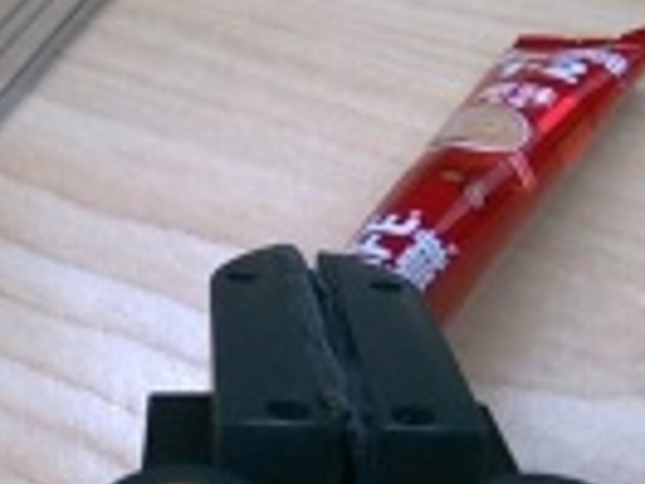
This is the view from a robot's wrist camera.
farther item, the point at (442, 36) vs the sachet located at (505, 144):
The point at (442, 36)
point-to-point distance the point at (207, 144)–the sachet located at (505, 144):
2.2 in
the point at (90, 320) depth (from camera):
6.4 in
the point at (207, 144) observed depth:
7.3 in
